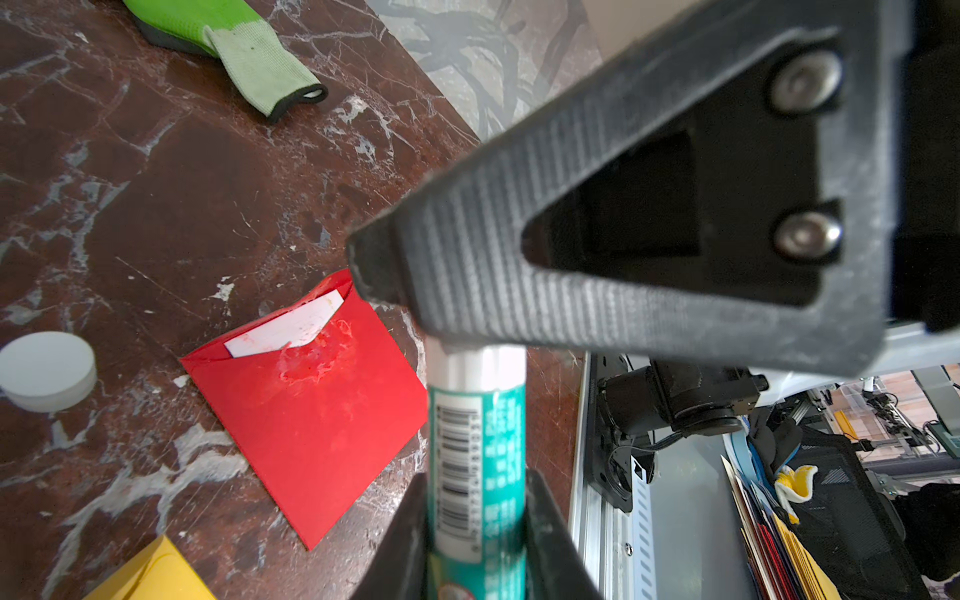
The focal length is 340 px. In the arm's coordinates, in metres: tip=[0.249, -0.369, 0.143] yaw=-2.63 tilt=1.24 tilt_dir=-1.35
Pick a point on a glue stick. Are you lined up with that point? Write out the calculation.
Glue stick: at (478, 468)
Where the gripper would land if it went straight down: (318, 530)
Gap right in the image: about -0.025 m (measured in the arm's xy plane; from this camera angle, the point appears right of the landing spot)
Gap up in the image: about -0.003 m
Image right, in the arm's axes = (cos(yaw), sin(yaw)) = (cos(-2.63), sin(-2.63)) = (-0.872, -0.490)
Image up, in the arm's axes = (-sin(yaw), cos(yaw)) = (0.490, -0.872)
Move = gap right * image right + gap up * image up = -0.025 * (-0.872, -0.490) + (-0.003) * (0.490, -0.872) = (0.020, 0.015) m
New position = tip + move = (0.249, -0.369) + (0.020, 0.015) = (0.269, -0.354) m
Distance to move = sqrt(0.020^2 + 0.015^2) = 0.025 m
Lined up (within 0.02 m)? 0.025 >= 0.02, so no
